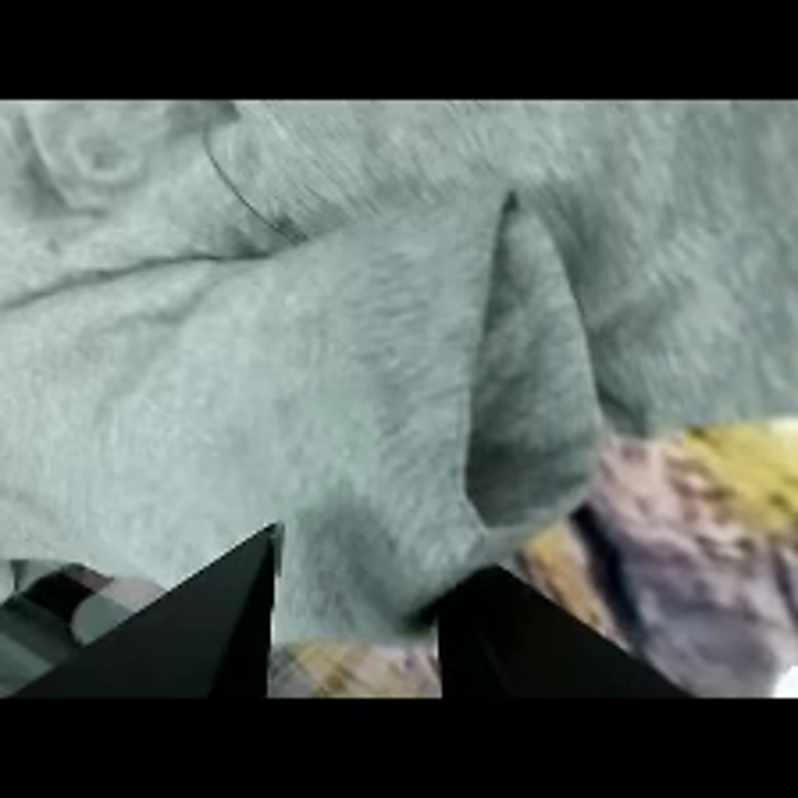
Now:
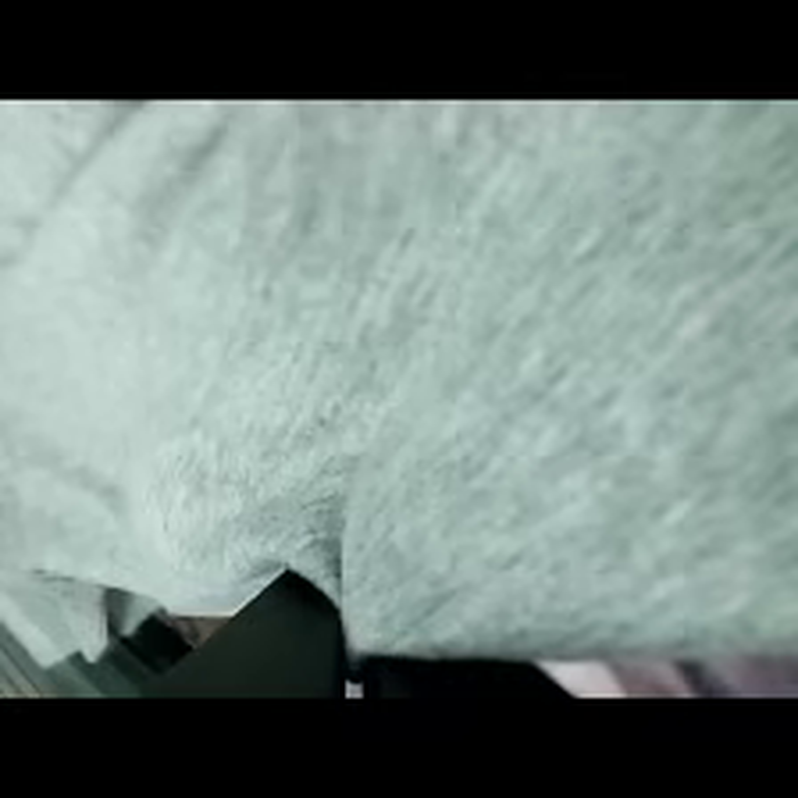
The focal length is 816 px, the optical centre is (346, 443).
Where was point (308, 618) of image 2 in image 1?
on the gripper
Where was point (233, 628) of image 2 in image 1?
on the gripper
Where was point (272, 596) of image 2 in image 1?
on the gripper
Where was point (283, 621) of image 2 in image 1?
on the gripper
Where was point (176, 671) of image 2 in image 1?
on the gripper
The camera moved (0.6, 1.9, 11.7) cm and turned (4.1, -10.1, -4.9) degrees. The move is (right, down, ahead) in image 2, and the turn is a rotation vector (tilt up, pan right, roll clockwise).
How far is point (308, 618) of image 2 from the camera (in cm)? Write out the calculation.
In image 1: it moves with the camera, so can't triangulate
Estimated depth ≈ 15.1 cm
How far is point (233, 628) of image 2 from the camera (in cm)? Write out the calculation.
In image 1: it moves with the camera, so can't triangulate
Estimated depth ≈ 14.5 cm
